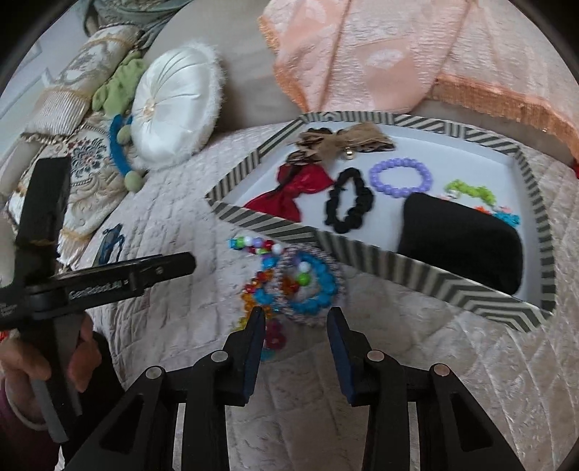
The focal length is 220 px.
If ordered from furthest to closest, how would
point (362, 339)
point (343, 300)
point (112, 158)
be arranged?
point (112, 158)
point (343, 300)
point (362, 339)

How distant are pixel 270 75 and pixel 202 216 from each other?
0.39 meters

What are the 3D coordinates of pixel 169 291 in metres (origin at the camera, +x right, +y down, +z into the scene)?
(-0.130, 0.036, 0.212)

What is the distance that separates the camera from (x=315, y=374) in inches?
4.98

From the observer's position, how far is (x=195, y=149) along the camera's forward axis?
45.8 centimetres

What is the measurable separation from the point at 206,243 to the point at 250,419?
0.619 feet

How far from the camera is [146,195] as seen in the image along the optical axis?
44.6 centimetres

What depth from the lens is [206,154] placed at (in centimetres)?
44.9

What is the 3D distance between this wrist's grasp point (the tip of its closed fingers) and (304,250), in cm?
5.8

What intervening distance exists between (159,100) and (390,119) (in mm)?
537

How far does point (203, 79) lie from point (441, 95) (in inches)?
19.25

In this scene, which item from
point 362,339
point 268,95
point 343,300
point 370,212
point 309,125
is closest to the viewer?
point 362,339

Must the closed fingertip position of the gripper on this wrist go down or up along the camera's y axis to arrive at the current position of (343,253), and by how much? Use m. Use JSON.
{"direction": "up", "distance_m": 0.039}

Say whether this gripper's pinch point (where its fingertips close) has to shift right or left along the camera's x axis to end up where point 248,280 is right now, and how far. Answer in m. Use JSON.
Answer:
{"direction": "left", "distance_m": 0.038}

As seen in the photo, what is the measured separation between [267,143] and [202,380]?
292 mm

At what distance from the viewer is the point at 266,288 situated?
0.17 metres

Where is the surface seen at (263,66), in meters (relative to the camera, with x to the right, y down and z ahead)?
(-0.065, -0.442, 0.375)

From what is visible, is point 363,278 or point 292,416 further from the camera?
point 363,278

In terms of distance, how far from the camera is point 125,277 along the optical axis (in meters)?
0.10

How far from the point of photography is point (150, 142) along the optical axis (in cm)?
44.6

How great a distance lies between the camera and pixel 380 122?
25.5 centimetres

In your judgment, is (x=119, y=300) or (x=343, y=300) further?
(x=343, y=300)

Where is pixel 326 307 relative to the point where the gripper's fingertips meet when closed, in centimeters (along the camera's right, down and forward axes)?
(2.3, -0.2, 2.1)

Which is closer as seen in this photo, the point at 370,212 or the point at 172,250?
the point at 370,212

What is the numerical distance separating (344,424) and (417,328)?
0.07 metres

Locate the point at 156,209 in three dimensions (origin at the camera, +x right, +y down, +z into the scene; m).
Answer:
(-0.260, -0.092, 0.366)

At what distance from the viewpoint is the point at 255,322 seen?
10.1 cm
